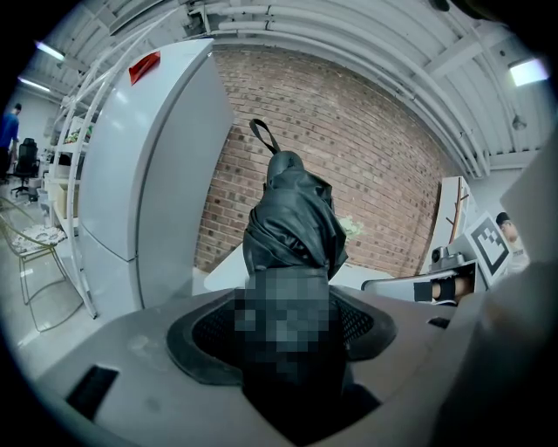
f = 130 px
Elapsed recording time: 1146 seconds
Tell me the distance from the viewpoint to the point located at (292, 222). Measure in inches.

The z-distance from the camera to the point located at (292, 222) is 3.5 inches.

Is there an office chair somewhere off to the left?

Yes, a black one.

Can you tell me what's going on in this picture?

A wide fisheye view shows a bunched-up, shiny black item with a strap loop held in front of the camera, in a room with a brick wall, a tall pale cabinet and exposed ceiling pipes.

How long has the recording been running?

It has been running for 1146 seconds.

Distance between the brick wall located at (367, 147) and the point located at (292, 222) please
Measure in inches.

The 3D distance between the brick wall located at (367, 147) and the point located at (292, 222) comes to 46.2 inches.

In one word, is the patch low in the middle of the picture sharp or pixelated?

Pixelated

